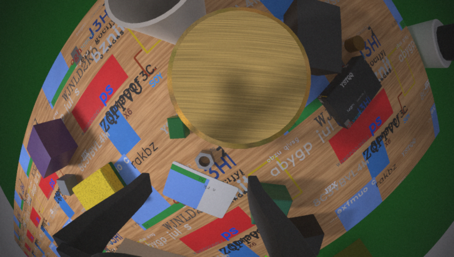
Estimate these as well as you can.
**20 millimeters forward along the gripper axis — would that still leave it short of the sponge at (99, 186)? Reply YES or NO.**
YES

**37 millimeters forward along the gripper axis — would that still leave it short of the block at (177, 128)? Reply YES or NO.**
YES

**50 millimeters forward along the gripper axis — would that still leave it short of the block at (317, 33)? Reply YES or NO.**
NO

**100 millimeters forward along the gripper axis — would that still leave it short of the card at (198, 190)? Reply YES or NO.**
NO

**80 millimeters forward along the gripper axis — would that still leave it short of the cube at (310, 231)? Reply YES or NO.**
NO

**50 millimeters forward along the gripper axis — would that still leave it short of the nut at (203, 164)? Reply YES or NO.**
YES

